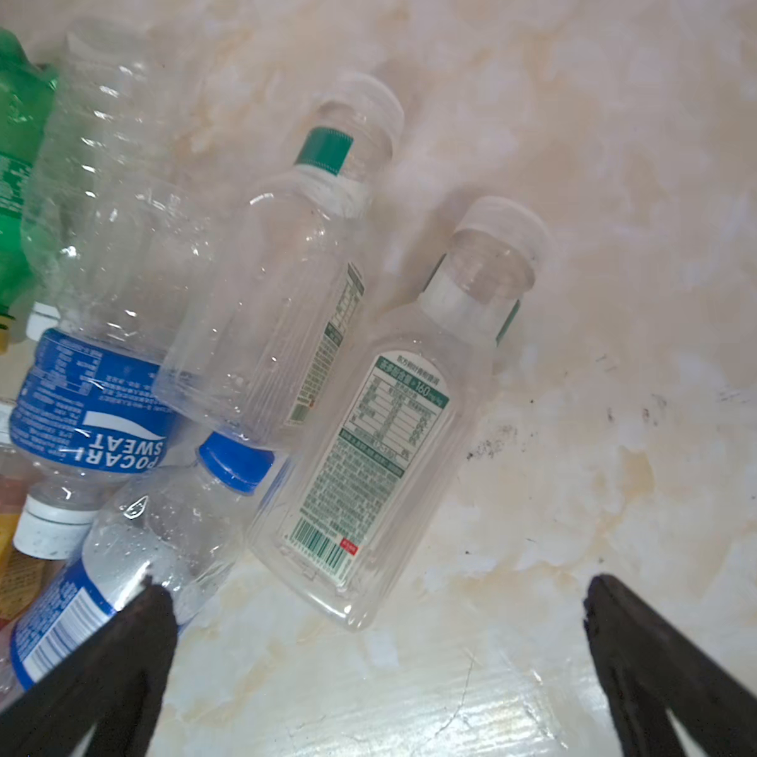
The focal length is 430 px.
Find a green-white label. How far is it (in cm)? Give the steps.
Pixel: (399, 405)
Edge pixels: (308, 558), (426, 361)
Apparent span = sqrt((426 - 308)^2 + (558 - 361)^2) = 230 px
Physical span: about 7.7 cm
Depth = focal length * physical span / apparent span = 430 * 7.7 / 230 = 14.4 cm
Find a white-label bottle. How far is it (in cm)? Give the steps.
Pixel: (340, 527)
Edge pixels: (302, 594), (514, 203)
Apparent span = sqrt((514 - 302)^2 + (594 - 203)^2) = 445 px
Physical span: about 16.1 cm
Depth = focal length * physical span / apparent span = 430 * 16.1 / 445 = 15.6 cm
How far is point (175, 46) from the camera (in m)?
0.276
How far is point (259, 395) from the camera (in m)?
0.167
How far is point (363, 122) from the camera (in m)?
0.191
